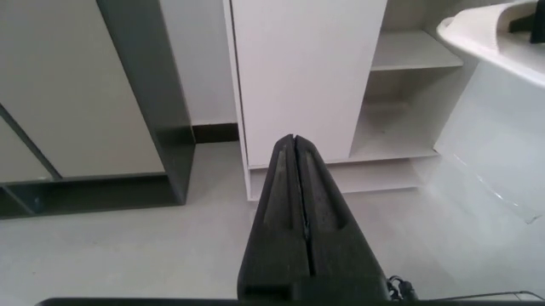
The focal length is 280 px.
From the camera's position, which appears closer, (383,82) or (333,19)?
(333,19)

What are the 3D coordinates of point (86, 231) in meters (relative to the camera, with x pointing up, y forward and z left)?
(-0.169, 0.609, 0.414)

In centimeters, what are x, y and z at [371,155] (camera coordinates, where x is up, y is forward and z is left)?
(0.1, 60.7, -21.7)

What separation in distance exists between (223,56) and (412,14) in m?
0.439

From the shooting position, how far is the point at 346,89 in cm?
48.0

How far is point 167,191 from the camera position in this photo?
2.124 feet

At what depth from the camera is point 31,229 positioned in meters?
0.610

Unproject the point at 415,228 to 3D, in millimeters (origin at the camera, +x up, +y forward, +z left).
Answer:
(-163, 618, -319)

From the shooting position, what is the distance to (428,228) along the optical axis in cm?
61.8

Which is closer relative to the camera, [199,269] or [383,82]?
[199,269]

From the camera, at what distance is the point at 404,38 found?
0.562 meters

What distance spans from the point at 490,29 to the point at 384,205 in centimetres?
43.2

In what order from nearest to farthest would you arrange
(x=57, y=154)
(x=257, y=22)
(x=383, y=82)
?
1. (x=257, y=22)
2. (x=57, y=154)
3. (x=383, y=82)

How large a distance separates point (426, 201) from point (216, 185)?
20.22 inches

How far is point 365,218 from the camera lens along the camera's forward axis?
0.637 metres

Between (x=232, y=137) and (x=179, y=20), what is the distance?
32.7cm

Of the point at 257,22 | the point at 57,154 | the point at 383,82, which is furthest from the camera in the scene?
the point at 383,82

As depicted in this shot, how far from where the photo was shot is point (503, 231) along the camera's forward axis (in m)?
0.600

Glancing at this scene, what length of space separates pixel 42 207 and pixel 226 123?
0.475 m

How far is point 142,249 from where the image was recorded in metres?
0.582

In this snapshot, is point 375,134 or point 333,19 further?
point 375,134

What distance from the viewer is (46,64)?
1.339ft

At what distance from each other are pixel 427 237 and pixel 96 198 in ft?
2.473
